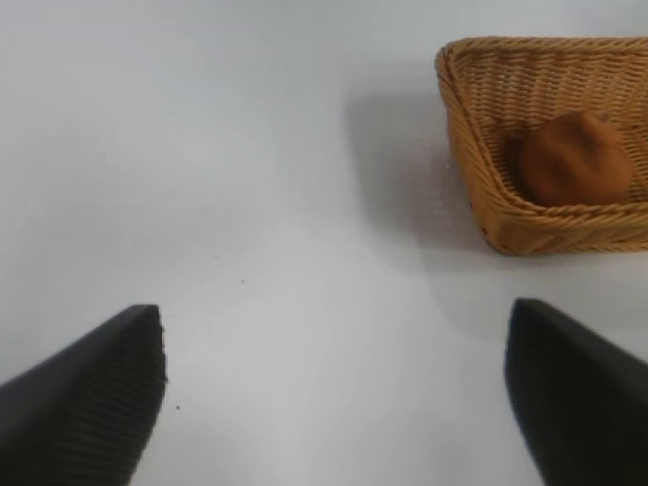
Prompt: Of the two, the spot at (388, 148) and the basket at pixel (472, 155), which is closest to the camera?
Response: Looks like the basket at pixel (472, 155).

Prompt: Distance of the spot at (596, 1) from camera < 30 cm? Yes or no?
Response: no

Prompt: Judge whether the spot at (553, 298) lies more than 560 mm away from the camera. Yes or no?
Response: no

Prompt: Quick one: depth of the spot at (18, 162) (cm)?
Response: That's 46.5 cm.

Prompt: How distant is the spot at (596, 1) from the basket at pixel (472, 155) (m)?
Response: Approximately 0.418 m.

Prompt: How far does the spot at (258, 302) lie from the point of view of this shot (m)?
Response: The camera is 0.409 m from the spot at (258, 302).

